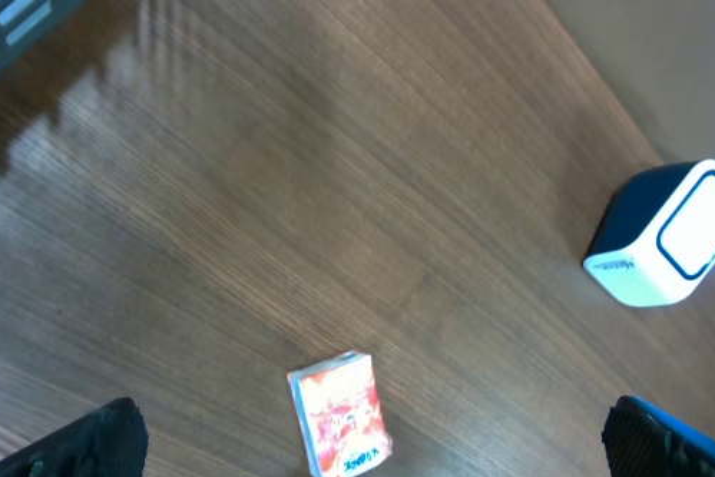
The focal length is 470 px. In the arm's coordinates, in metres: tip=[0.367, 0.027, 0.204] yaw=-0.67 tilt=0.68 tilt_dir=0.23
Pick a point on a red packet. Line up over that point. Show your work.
Red packet: pixel (334, 387)
Going straight down, the gripper lands at: (217, 330)
Offset right in the picture ≈ 0.067 m
Offset up in the picture ≈ -0.035 m
Picture right, in the arm's axes = (cos(yaw), sin(yaw)) = (cos(-0.67), sin(-0.67)) = (0.784, -0.621)
Picture up, in the arm's axes = (-sin(yaw), cos(yaw)) = (0.621, 0.784)
Move = offset right × picture right + offset up × picture up = 0.067 × (0.784, -0.621) + (-0.035) × (0.621, 0.784) = (0.031, -0.069) m
New position = tip + move = (0.367, 0.027) + (0.031, -0.069) = (0.398, -0.042) m
Length of the move = √(0.031² + (-0.069)²) = 0.076 m
Lined up already (within 0.02 m)? 0.076 ≥ 0.02, so no
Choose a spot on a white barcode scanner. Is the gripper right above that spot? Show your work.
White barcode scanner: pixel (678, 212)
Going straight down, the gripper lands at: (217, 330)
Offset right in the picture ≈ 0.358 m
Offset up in the picture ≈ 0.095 m
Picture right, in the arm's axes = (cos(yaw), sin(yaw)) = (cos(-0.67), sin(-0.67)) = (0.784, -0.621)
Picture up, in the arm's axes = (-sin(yaw), cos(yaw)) = (0.621, 0.784)
Move = offset right × picture right + offset up × picture up = 0.358 × (0.784, -0.621) + 0.095 × (0.621, 0.784) = (0.340, -0.148) m
New position = tip + move = (0.367, 0.027) + (0.340, -0.148) = (0.707, -0.121) m
Length of the move = √(0.340² + (-0.148)²) = 0.371 m
Lined up (within 0.02 m)? 0.371 ≥ 0.02, so no
